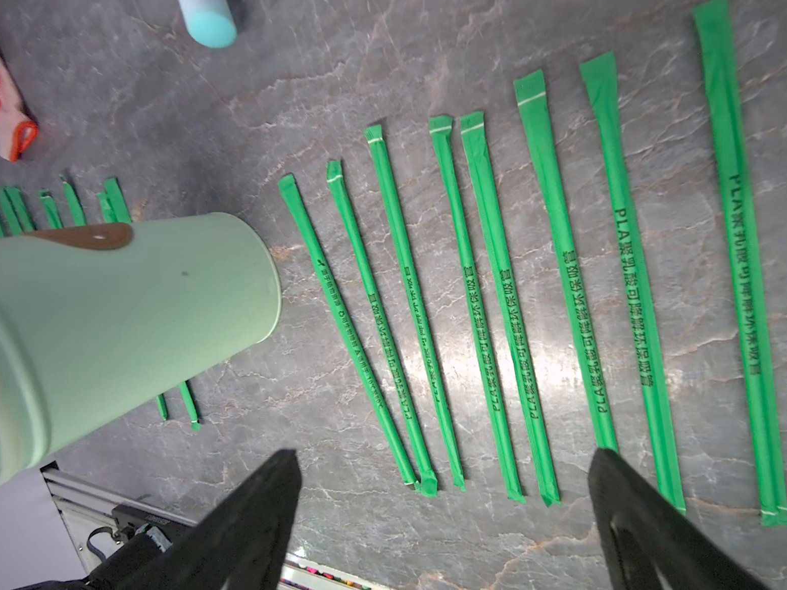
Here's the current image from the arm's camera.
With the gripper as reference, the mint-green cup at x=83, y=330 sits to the left.
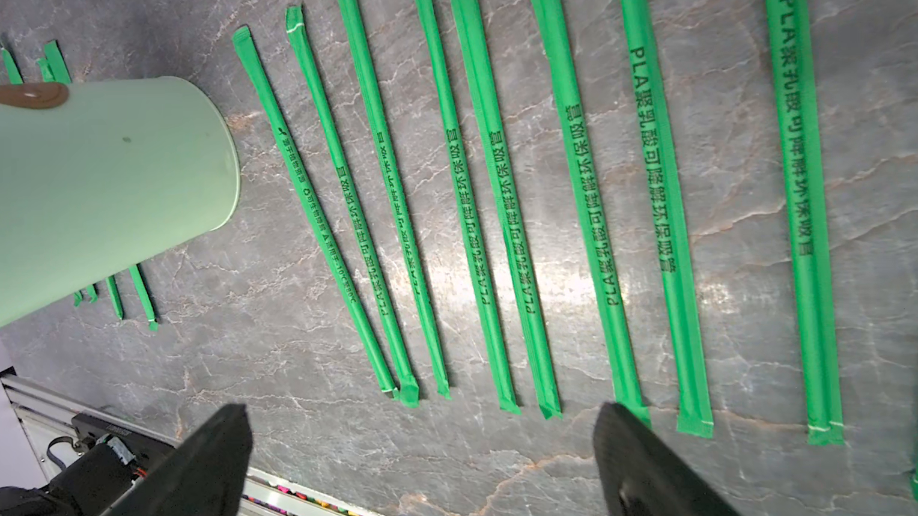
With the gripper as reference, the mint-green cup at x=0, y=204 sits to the left.
